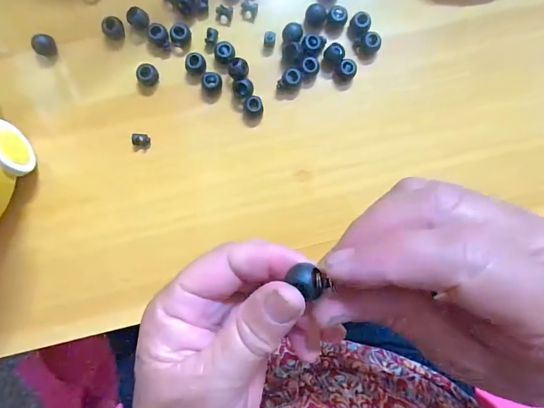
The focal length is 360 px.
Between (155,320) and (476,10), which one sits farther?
(476,10)

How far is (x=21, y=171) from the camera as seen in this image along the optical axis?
25.0cm

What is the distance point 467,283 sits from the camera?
0.328 ft

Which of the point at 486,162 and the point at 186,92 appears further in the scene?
the point at 486,162

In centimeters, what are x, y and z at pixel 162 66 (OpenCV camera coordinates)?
(-8.4, -10.5, 27.4)

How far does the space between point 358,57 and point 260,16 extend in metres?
0.082

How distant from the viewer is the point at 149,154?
276 mm

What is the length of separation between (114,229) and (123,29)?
0.153m

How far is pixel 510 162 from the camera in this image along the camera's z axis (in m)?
0.304

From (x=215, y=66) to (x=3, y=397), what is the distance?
1.003 meters

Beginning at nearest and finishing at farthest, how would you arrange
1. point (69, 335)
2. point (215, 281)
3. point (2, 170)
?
point (215, 281) < point (2, 170) < point (69, 335)

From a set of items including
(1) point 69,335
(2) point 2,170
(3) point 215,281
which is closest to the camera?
(3) point 215,281

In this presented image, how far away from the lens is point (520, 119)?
0.982 feet

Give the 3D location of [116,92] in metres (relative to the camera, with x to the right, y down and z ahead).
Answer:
(-0.119, -0.086, 0.274)

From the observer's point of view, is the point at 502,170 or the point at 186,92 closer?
the point at 186,92

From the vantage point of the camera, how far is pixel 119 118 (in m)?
0.273

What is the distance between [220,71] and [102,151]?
0.356ft

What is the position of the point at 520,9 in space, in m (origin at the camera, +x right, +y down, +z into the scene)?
(0.202, -0.158, 0.291)

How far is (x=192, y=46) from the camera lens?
0.272 meters

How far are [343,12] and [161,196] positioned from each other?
197 mm

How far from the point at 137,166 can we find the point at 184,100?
0.063m

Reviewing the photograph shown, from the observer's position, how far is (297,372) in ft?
0.993

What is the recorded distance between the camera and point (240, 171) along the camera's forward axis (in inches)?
11.03
